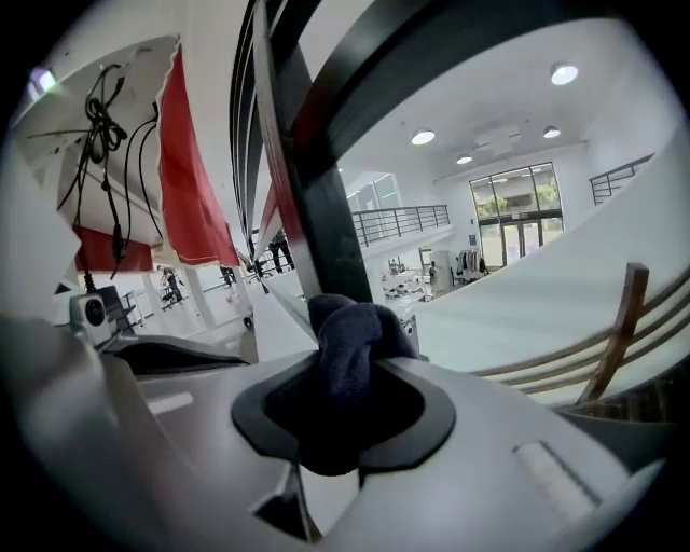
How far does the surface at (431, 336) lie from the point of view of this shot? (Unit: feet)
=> 5.9
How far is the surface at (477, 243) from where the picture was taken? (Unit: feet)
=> 17.9
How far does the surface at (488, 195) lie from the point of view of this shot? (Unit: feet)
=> 15.3
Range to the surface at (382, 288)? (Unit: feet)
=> 12.5
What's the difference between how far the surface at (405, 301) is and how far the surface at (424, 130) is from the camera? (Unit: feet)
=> 6.9
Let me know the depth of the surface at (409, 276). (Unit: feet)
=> 15.6
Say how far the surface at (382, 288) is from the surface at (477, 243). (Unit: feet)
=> 16.0
